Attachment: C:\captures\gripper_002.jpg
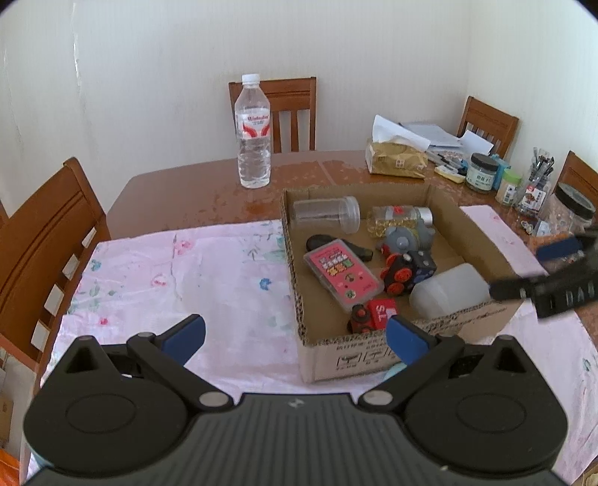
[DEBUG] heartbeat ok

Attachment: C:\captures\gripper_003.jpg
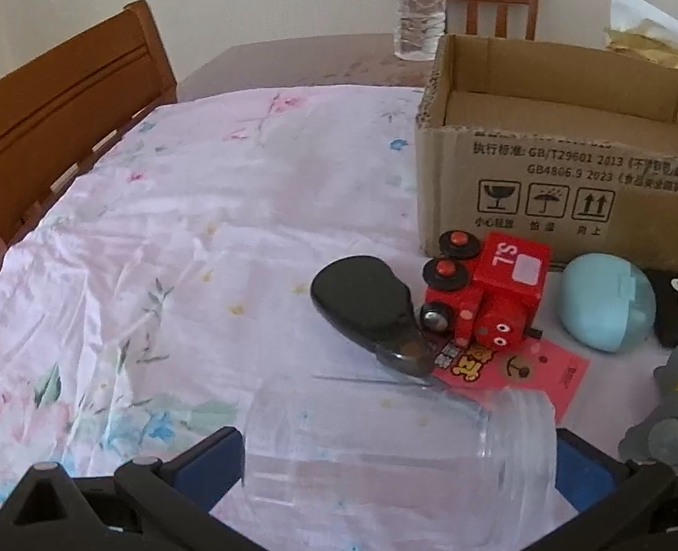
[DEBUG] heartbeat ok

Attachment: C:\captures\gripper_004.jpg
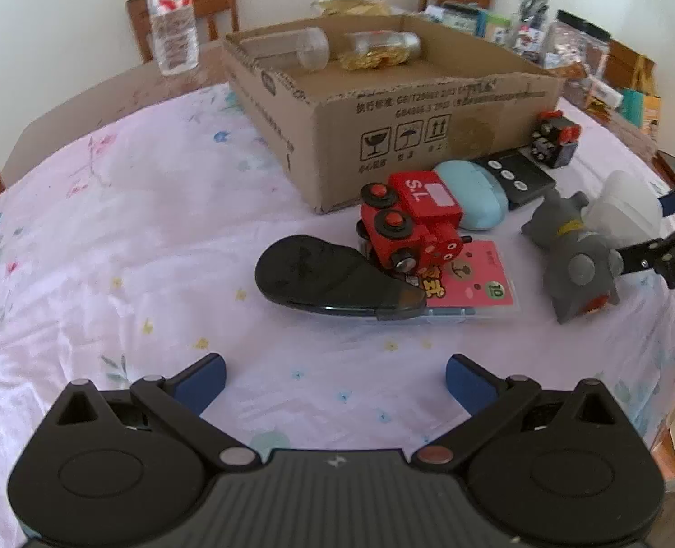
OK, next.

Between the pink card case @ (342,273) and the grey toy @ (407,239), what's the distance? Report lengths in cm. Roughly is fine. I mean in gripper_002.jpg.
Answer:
10
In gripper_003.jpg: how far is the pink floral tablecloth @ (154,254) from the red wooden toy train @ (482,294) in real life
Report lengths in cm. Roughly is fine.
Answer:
20
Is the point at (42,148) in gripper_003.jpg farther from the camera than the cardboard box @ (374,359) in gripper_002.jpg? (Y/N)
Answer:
Y
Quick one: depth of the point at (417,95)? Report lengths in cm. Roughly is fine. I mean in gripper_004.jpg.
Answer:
16
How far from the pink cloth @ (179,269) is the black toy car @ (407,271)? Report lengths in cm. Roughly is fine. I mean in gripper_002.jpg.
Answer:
29
